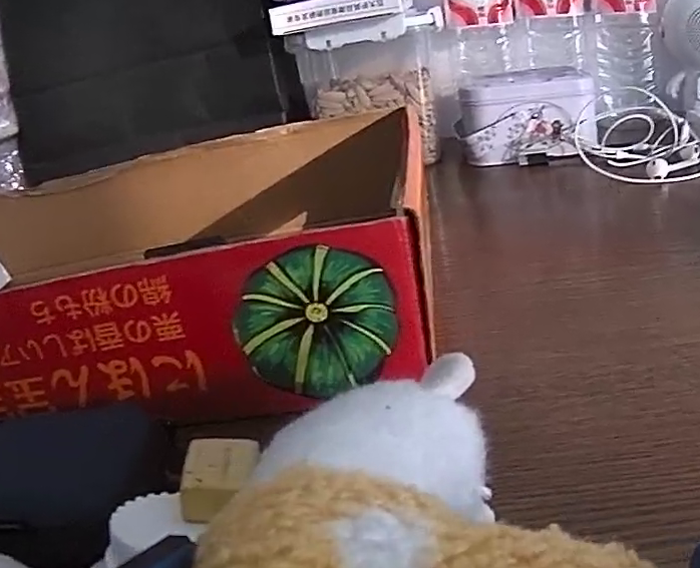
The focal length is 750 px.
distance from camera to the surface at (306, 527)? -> 0.113 m
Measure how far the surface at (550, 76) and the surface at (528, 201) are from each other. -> 0.143 m
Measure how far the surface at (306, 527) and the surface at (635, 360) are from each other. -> 0.196 m
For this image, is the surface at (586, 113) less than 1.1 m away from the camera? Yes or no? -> yes
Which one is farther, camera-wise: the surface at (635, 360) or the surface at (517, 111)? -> the surface at (517, 111)
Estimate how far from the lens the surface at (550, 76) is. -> 0.551 m
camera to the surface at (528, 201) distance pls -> 0.468 m
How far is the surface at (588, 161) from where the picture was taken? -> 0.536 m
